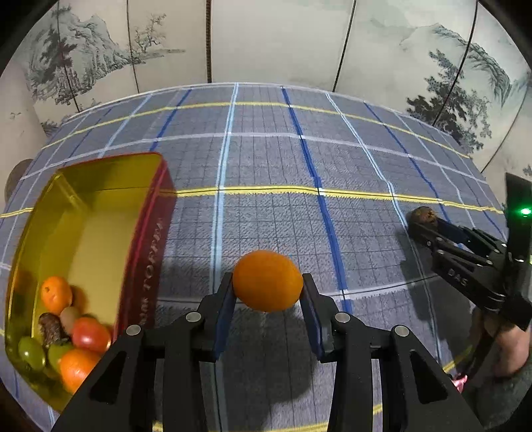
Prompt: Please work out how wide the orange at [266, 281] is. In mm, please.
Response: The orange at [266, 281] has a width of 35 mm.

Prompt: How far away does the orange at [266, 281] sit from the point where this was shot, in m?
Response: Seen from the camera, the orange at [266, 281] lies at a depth of 0.094 m.

